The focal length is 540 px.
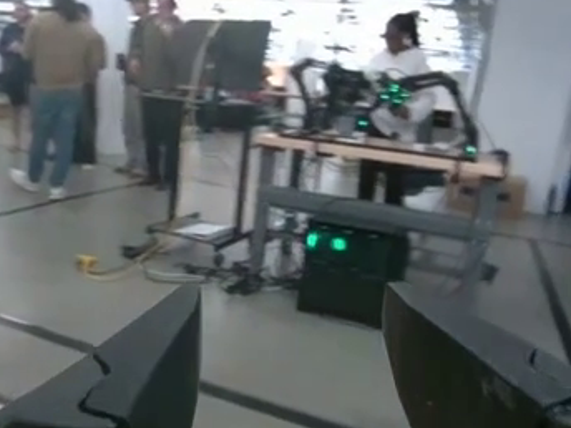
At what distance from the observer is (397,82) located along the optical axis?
10.634ft

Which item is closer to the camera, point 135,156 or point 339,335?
point 339,335

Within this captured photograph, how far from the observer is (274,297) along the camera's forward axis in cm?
298.7

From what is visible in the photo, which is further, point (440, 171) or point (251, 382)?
point (440, 171)

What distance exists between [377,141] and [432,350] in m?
2.956

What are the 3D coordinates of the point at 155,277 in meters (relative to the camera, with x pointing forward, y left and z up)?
(3.002, 0.741, -0.362)

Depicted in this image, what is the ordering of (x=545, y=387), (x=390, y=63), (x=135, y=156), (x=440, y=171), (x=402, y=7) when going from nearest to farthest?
(x=545, y=387)
(x=440, y=171)
(x=390, y=63)
(x=402, y=7)
(x=135, y=156)

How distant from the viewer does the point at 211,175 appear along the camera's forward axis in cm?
441.8

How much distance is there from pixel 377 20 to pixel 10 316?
324.0 cm

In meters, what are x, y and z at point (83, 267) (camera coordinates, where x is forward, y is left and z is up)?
(2.998, 1.157, -0.310)

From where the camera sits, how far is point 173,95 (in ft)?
10.408

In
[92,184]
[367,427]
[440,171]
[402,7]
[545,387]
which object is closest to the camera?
[545,387]

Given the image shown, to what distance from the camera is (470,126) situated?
9.871 feet

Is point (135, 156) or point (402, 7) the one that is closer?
point (402, 7)

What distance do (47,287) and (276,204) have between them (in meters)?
1.281

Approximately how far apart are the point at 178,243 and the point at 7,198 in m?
1.663

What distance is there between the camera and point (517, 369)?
70 millimetres

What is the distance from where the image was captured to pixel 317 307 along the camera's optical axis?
2.830 metres

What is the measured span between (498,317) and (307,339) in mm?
1167

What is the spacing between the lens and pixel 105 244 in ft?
11.214

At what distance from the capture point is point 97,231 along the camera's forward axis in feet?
12.003

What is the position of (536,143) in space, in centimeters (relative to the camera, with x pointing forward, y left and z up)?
(494.4, -221.2, 62.5)

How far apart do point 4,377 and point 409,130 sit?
2.433 metres
